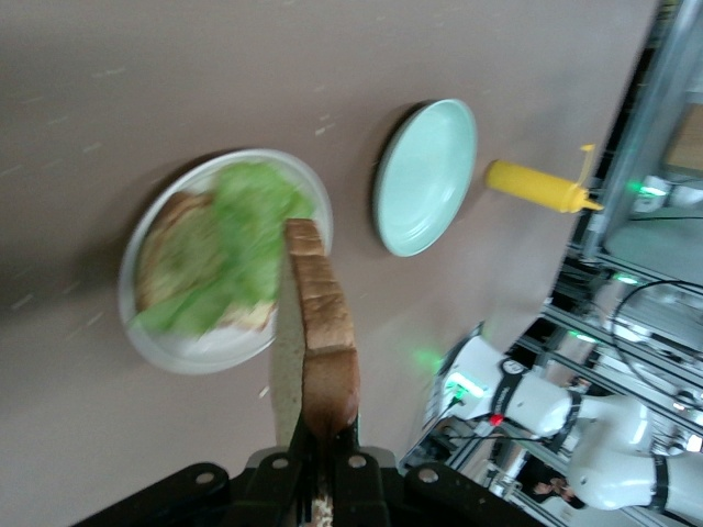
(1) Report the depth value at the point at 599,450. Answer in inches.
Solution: around 31.5 inches
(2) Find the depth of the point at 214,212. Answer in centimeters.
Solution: around 32.8 centimeters
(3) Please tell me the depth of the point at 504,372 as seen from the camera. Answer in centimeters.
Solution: around 95.2 centimeters
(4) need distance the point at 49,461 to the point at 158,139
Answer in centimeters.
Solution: around 26.3 centimeters
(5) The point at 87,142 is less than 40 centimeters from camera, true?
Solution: yes
